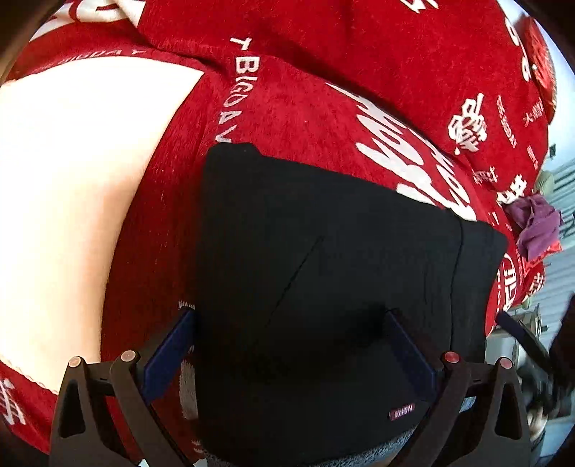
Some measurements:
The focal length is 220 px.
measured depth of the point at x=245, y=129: 0.20 meters
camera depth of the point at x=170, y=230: 0.13 meters
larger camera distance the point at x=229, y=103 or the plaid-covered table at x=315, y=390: not in view
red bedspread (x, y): x=360, y=72
